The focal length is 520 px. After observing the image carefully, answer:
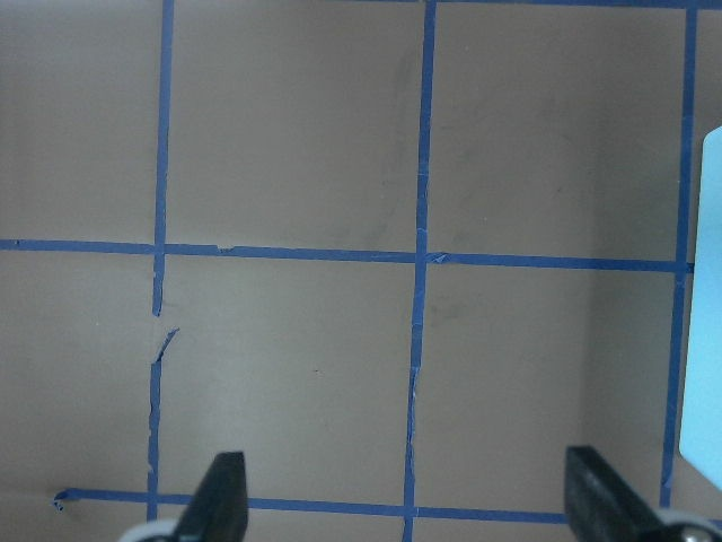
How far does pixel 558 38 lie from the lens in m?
0.47

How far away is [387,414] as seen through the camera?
1.614 ft

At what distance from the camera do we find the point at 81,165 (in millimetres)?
492

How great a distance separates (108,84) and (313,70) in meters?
0.19

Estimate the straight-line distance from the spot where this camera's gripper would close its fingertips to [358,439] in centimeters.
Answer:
35.0

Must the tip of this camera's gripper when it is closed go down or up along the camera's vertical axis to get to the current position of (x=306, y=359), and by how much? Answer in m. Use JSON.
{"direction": "down", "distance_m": 0.027}

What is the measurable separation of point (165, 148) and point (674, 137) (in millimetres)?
470

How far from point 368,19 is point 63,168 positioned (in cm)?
31.9

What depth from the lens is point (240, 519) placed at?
139 mm

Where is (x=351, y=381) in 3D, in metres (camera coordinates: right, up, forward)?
(-0.016, -0.107, 0.492)

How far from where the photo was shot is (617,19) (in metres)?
0.47

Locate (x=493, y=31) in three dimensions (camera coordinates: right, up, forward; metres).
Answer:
(0.115, 0.216, 0.477)

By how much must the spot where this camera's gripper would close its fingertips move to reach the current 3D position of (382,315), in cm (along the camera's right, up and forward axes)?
(0.3, 1.5, 32.9)

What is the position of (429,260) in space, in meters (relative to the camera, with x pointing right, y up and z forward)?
(0.057, 0.007, 0.486)

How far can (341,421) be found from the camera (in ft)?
1.62

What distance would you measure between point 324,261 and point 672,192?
12.87 inches

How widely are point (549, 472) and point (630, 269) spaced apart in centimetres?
20.4

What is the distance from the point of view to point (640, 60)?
47.4 centimetres

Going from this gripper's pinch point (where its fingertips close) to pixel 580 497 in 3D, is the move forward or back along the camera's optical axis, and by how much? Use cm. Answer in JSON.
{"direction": "back", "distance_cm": 2.4}

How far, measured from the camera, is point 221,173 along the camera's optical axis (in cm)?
48.8

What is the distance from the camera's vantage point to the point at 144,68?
0.49m

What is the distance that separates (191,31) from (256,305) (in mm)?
263
